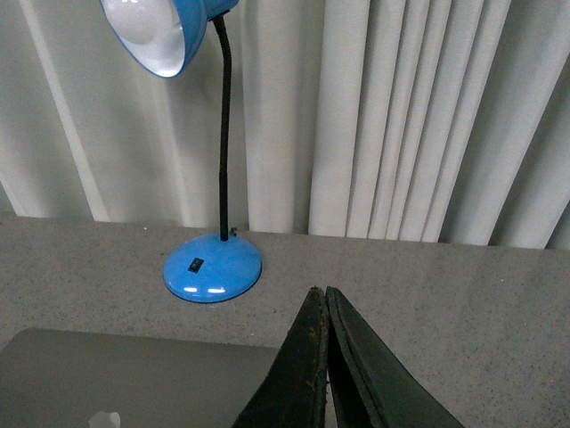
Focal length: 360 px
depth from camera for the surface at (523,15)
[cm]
approximately 41.9 centimeters
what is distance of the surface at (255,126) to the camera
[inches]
approximately 19.8 inches
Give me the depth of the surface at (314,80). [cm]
approximately 49.9 centimeters
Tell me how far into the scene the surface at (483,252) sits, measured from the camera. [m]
approximately 0.574 meters
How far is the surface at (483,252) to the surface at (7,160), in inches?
approximately 31.1 inches
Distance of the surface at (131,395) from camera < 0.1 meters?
no
